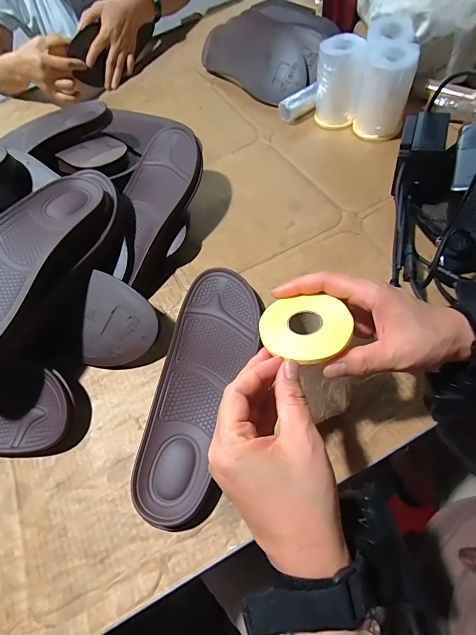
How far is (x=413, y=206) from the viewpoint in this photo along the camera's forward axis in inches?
16.86

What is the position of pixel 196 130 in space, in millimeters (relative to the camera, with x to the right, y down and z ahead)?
(-75, -336, 623)

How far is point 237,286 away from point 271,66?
0.454 meters

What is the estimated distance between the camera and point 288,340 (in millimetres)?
264

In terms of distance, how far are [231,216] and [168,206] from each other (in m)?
0.094

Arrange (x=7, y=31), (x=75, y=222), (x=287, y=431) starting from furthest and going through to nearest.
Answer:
1. (x=7, y=31)
2. (x=75, y=222)
3. (x=287, y=431)

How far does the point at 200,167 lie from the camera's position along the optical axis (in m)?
0.462

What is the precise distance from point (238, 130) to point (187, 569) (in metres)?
0.623

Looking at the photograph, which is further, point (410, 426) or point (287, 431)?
point (410, 426)

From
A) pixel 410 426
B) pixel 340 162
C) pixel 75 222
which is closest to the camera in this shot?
pixel 410 426

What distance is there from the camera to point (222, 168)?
1.854ft

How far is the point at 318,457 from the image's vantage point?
0.211 meters

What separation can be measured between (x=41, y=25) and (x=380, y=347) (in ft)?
3.635

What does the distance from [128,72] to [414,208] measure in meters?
0.693

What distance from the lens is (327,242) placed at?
1.464 ft

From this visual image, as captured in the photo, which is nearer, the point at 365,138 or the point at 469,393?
the point at 469,393

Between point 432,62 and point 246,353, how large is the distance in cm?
53.9

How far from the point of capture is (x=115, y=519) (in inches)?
12.63

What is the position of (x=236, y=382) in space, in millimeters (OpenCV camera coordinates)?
(-1, 45, 239)

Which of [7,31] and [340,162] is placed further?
[7,31]

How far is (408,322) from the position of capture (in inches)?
10.35

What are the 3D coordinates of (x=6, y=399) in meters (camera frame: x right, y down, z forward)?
(-0.244, 0.087, 0.366)

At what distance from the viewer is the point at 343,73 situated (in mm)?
491
